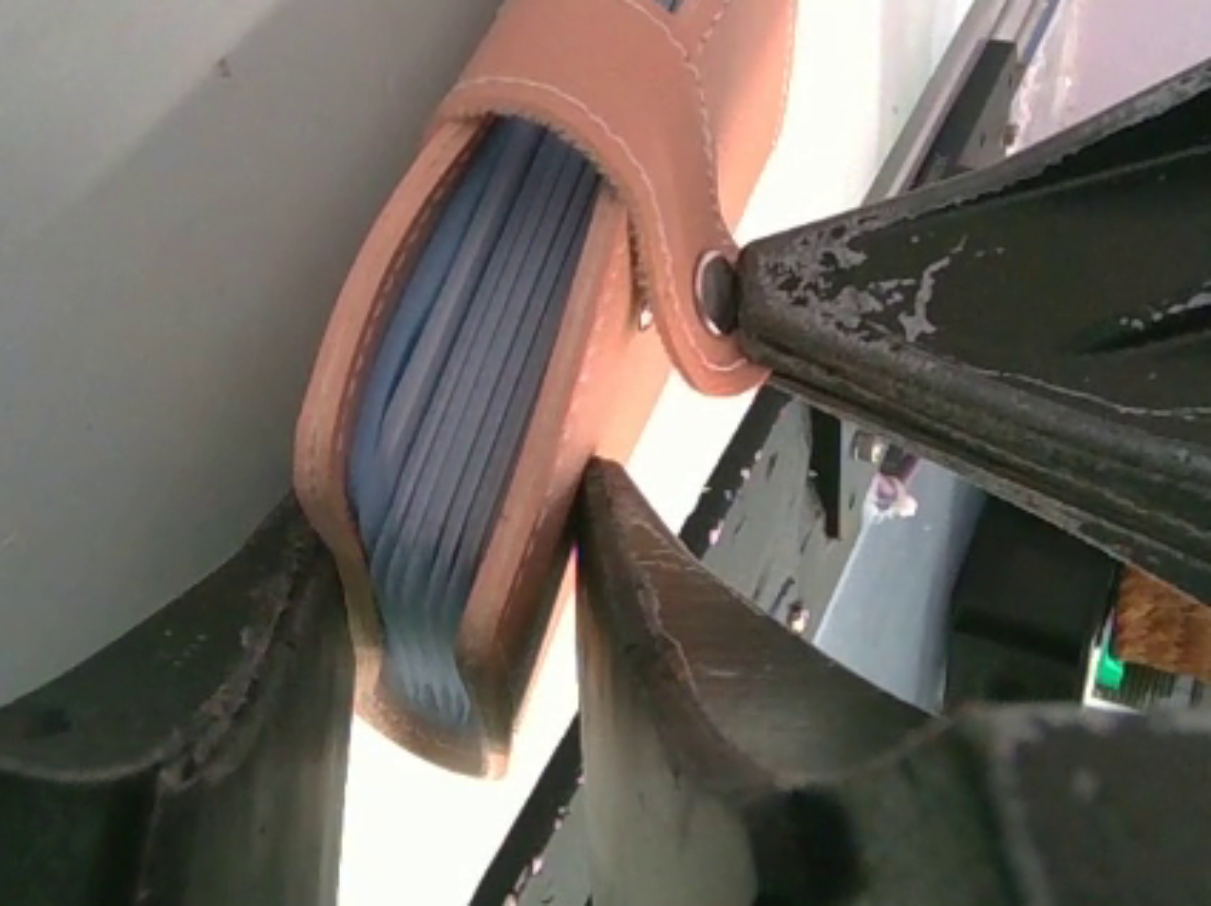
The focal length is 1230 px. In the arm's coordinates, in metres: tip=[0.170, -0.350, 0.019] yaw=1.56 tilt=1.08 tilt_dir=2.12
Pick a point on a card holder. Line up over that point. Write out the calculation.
Card holder: pixel (542, 286)
Spot straight below the gripper: (366, 451)
Error right in the image ≈ -0.005 m, ignoring height (the point only appears right of the landing spot because of the viewpoint)
Error up in the image ≈ 0.030 m
Image right, in the arm's axes = (cos(yaw), sin(yaw)) = (cos(1.56), sin(1.56)) = (0.011, 1.000)
Image up, in the arm's axes = (-sin(yaw), cos(yaw)) = (-1.000, 0.011)
Move = error right · image right + error up · image up = -0.005 · (0.011, 1.000) + 0.030 · (-1.000, 0.011) = (-0.030, -0.005) m
Target = tip + move = (0.170, -0.350) + (-0.030, -0.005) = (0.140, -0.355) m
Distance to move = √((-0.030)² + (-0.005)²) = 0.030 m
Lined up already (within 0.02 m)? 0.030 ≥ 0.02, so no
